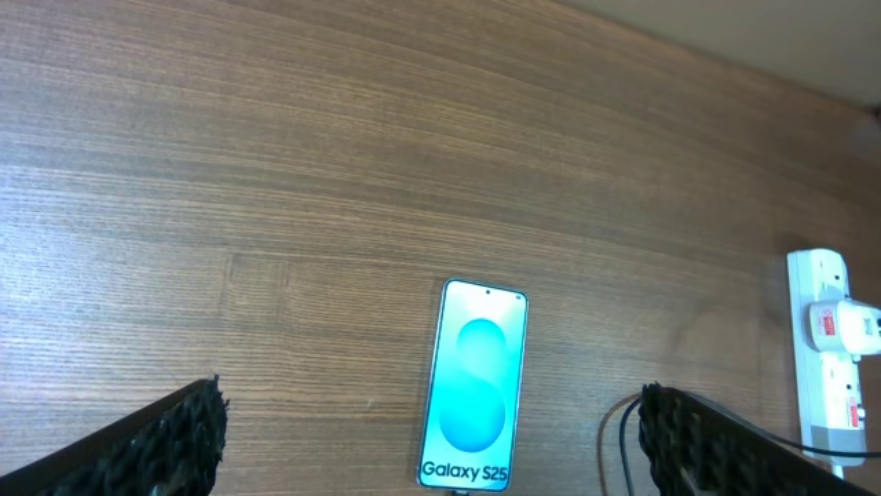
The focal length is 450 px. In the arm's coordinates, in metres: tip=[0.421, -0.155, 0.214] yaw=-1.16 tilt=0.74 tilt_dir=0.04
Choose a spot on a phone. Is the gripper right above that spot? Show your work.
Phone: at (465, 460)
Where the gripper would land: (334, 368)
Error right in the image ≈ 0.093 m
Error up in the image ≈ -0.064 m
Image right, in the arm's axes = (cos(yaw), sin(yaw)) = (cos(-1.16), sin(-1.16)) = (0.399, -0.917)
Image up, in the arm's axes = (-sin(yaw), cos(yaw)) = (0.917, 0.399)
Move = error right · image right + error up · image up = 0.093 · (0.399, -0.917) + (-0.064) · (0.917, 0.399) = (-0.022, -0.111) m
Goal = tip + move = (0.421, -0.155) + (-0.022, -0.111) = (0.399, -0.266) m
Length of the move = √((-0.022)² + (-0.111)²) = 0.113 m
Lined up (within 0.02 m)? 0.113 ≥ 0.02, so no
